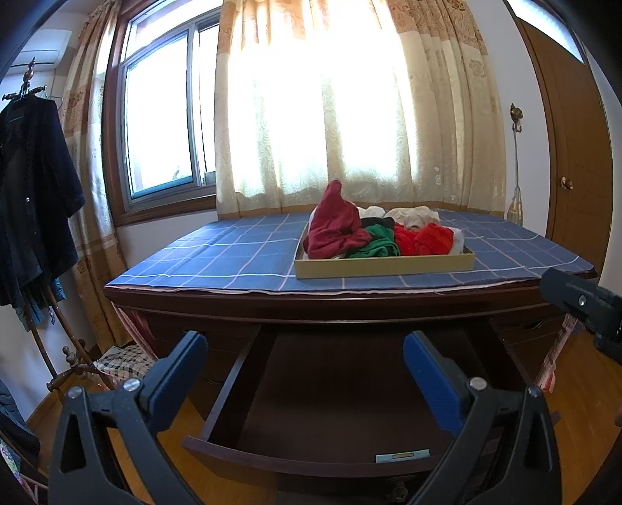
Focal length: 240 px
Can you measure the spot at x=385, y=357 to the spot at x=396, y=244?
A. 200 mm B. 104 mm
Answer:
A
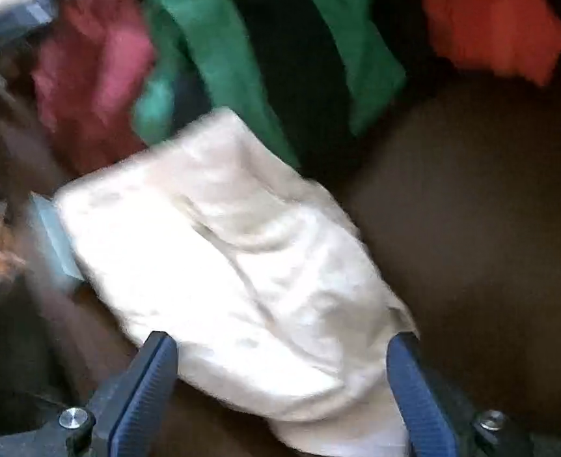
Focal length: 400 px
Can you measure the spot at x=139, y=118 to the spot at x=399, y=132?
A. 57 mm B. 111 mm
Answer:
B
